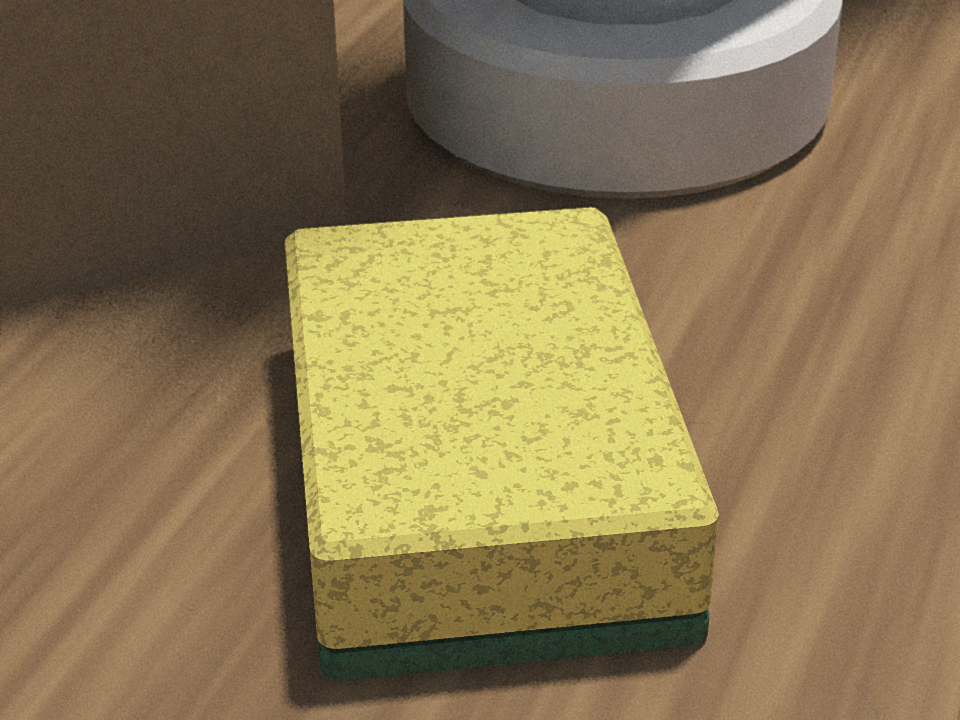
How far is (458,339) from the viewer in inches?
12.31

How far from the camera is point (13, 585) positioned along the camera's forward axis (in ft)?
0.99

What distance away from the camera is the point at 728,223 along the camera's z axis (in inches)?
15.77

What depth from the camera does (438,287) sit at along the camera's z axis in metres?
0.33

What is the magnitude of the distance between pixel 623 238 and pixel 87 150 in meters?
0.12

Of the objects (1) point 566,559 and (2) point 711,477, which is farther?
(2) point 711,477

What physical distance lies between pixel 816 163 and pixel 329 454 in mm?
183

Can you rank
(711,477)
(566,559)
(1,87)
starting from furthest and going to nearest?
(1,87) → (711,477) → (566,559)

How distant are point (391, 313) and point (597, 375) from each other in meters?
0.04

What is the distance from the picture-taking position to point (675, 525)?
27.3 cm

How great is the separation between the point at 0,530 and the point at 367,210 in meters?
0.13

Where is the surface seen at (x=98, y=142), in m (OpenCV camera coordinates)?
(-0.078, -0.044, 0.363)

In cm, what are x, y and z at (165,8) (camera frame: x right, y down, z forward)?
(-6.2, -7.0, 35.3)

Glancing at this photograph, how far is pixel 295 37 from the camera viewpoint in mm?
367

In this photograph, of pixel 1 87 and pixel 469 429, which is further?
pixel 1 87

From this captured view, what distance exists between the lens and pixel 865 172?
0.42 meters

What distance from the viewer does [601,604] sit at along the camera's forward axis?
0.919ft

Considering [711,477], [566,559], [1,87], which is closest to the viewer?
[566,559]

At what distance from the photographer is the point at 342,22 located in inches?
19.39

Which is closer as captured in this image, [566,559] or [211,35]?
[566,559]

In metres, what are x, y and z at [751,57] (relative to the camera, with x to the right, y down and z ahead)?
(0.060, -0.067, 0.396)

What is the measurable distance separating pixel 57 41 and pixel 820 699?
192mm

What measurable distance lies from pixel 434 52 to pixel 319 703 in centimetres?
18.3
